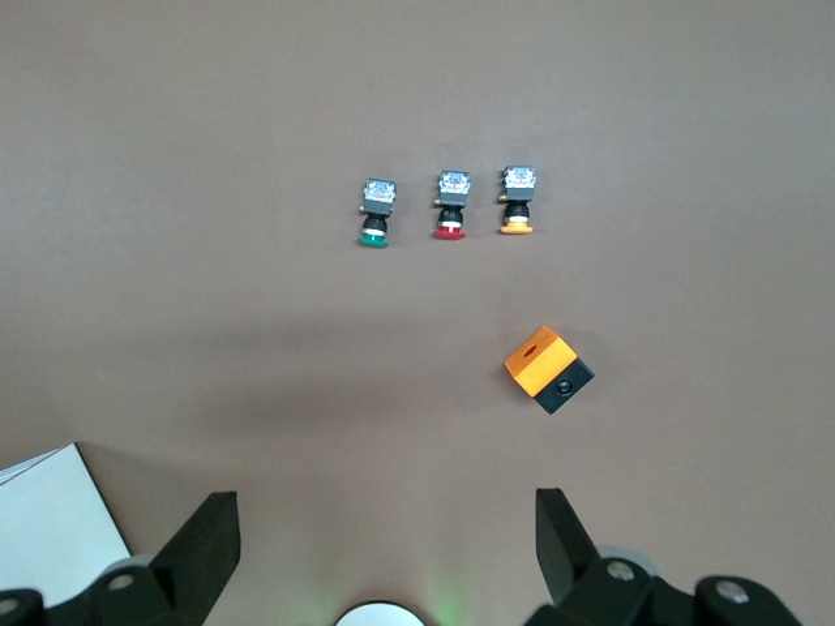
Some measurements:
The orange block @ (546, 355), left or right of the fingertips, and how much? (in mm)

Around 159 millimetres to the right.

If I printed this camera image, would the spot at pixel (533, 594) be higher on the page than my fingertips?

No.

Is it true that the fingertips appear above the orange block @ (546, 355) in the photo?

No.

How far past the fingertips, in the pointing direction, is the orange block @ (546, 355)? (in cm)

About 41.6 centimetres along the axis.

